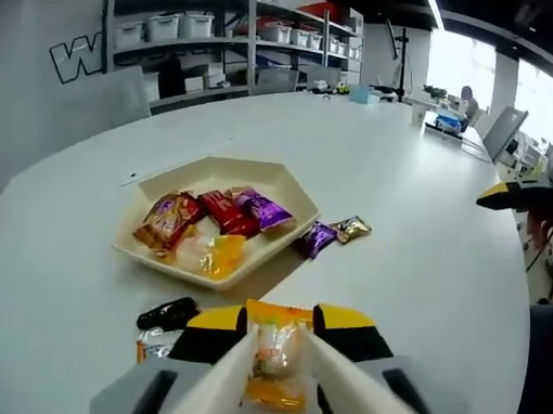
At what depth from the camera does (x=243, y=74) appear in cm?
264.3

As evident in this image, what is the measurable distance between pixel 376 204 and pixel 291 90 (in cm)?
216.0

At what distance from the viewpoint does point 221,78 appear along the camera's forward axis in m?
2.217

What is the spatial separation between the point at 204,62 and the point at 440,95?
136.30 inches

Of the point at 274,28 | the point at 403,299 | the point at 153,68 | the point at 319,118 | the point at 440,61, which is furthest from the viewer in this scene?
the point at 440,61

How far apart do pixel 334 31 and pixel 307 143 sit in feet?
13.680

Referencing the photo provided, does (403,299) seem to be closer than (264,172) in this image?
Yes

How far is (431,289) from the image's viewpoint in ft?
0.553

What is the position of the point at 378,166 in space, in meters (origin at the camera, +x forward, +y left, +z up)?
(0.392, -0.190, 0.075)

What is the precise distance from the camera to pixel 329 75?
2.466 meters

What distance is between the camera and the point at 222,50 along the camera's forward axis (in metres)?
2.280

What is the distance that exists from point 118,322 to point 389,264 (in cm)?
24.9

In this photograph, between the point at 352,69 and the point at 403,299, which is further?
the point at 352,69

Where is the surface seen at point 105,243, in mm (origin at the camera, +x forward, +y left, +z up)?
(209, 198, -42)

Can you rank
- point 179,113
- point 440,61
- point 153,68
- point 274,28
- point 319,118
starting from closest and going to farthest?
point 319,118
point 179,113
point 153,68
point 274,28
point 440,61

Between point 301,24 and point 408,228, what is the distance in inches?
154.62

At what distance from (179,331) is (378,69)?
5.775 m

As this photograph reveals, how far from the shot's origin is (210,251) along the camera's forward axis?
0.175 m

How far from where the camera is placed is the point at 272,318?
0.135 meters

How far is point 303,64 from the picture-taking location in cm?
319.9

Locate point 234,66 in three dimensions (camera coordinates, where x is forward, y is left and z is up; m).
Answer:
(2.513, 0.538, 1.799)

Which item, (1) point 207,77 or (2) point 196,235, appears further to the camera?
(1) point 207,77

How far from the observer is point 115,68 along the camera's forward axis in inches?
61.41
